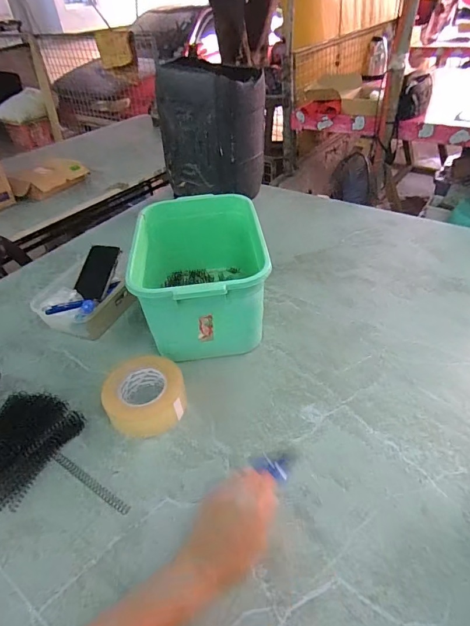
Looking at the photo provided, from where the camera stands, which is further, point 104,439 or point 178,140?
point 178,140

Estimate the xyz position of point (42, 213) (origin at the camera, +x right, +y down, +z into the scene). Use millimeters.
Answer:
(-922, -480, 1788)

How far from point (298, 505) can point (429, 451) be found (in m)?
0.212

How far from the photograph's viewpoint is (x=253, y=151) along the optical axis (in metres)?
1.125

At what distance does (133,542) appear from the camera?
48.9cm

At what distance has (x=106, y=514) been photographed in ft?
1.698

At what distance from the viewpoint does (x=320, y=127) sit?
2113mm

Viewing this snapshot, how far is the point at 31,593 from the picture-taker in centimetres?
46.0

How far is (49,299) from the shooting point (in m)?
0.810

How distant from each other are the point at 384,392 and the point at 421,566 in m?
0.253

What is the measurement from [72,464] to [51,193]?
1596mm

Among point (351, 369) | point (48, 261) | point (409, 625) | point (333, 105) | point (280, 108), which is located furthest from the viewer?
point (280, 108)

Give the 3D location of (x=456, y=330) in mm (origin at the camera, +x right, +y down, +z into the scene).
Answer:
(430, 33, 723)

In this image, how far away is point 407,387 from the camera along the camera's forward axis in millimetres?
632

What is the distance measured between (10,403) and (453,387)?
0.777m

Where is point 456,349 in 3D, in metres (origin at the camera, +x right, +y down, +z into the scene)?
(0.411, 0.068, 0.692)

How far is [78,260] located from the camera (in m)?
1.051

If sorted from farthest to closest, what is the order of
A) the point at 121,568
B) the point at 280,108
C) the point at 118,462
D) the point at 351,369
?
the point at 280,108 → the point at 351,369 → the point at 118,462 → the point at 121,568

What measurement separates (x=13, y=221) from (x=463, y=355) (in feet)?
6.061

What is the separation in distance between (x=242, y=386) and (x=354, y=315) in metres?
0.295

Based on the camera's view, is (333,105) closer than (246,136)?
No

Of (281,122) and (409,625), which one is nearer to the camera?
(409,625)

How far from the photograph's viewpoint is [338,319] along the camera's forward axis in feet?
2.551
